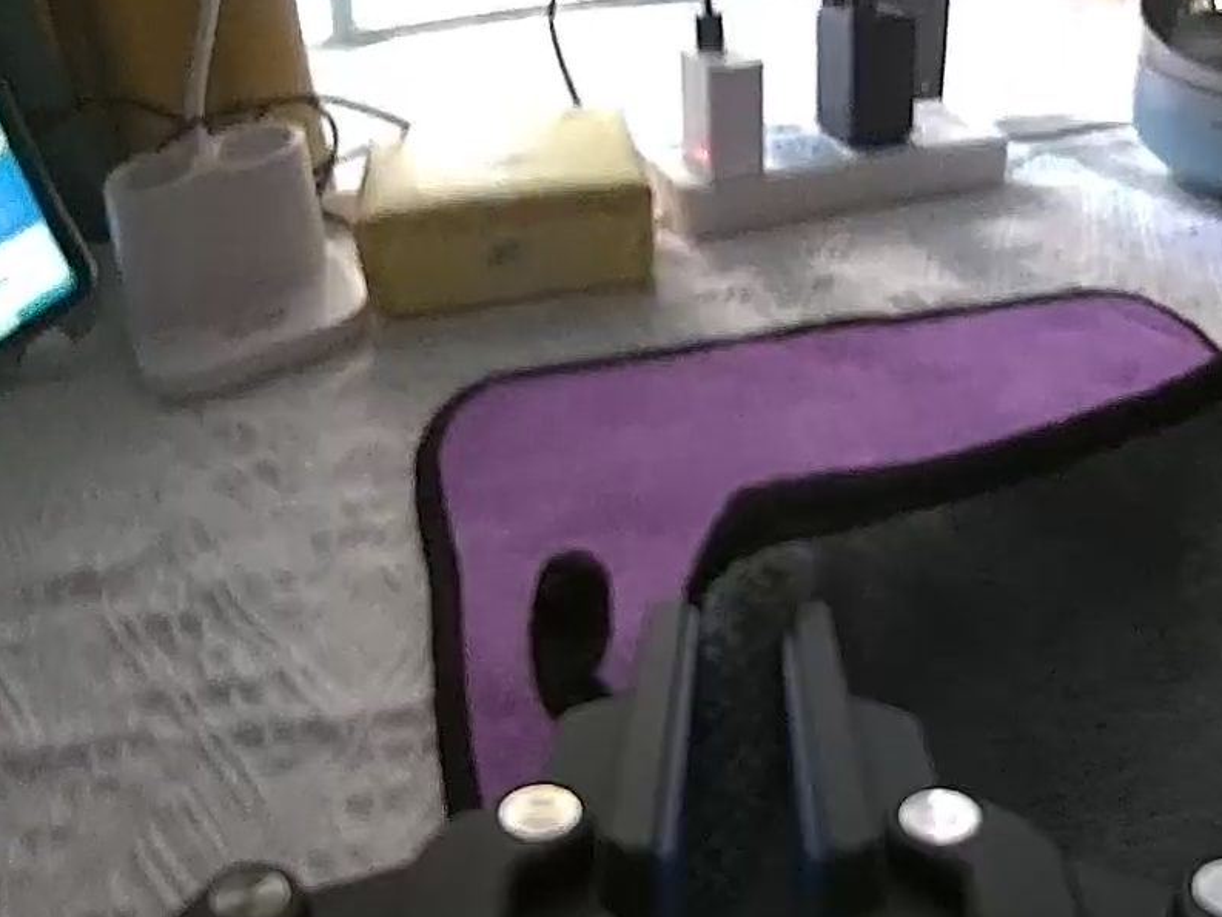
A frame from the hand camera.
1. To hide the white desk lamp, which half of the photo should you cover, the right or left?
left
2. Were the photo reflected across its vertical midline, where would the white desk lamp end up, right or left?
right
